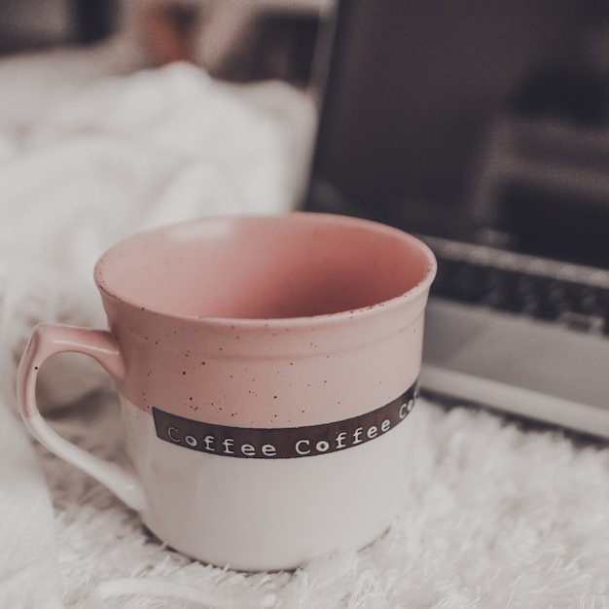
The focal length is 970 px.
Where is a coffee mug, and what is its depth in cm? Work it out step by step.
Pixel: (254, 381)
Opposite edges: (108, 486), (432, 256)
Size in pixels = √((432 − 108)² + (486 − 256)²) = 397 px
Physical size ≈ 11.4 cm
Distance = focal length × physical size / size in pixels = 970 × 11.4 / 397 = 27.9 cm
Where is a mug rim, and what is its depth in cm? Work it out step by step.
Pixel: (277, 322)
Opposite edges: (93, 275), (435, 267)
Size in pixels = √((435 − 93)² + (275 − 267)²) = 342 px
Physical size ≈ 9.7 cm
Distance = focal length × physical size / size in pixels = 970 × 9.7 / 342 = 27.5 cm
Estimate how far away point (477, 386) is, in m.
0.354
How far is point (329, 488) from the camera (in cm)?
27.8
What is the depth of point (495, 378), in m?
0.353
